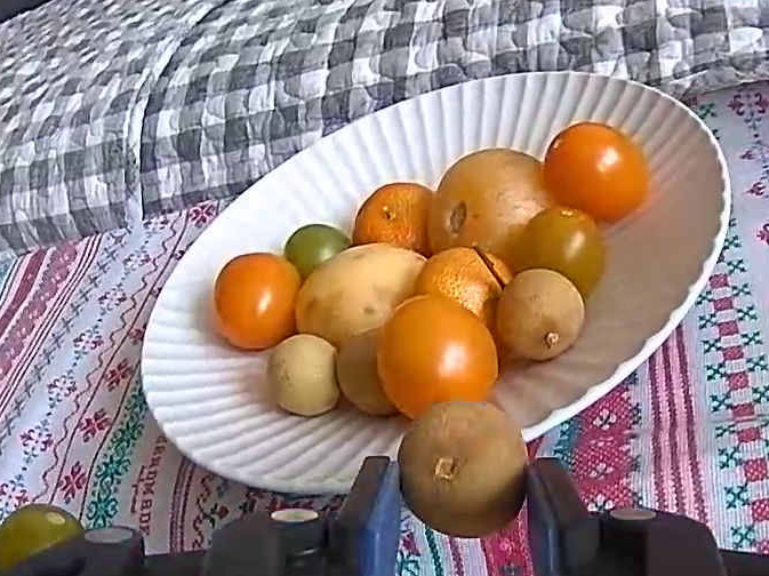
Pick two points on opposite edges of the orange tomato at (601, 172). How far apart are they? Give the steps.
True size ~ 3.6 cm
Edges: (548, 147), (646, 193)
Size in the image = sqrt((646 - 548)**2 + (193 - 147)**2) = 108 px
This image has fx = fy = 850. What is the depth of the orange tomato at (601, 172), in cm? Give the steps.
Distance = focal length * true size / size in the image = 850 * 3.6 / 108 = 28.3 cm
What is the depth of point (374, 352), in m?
0.250
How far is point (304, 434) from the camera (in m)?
0.254
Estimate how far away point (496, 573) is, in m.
0.220
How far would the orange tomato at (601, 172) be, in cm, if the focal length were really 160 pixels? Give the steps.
Distance = focal length * true size / size in the image = 160 * 3.6 / 108 = 5.3 cm
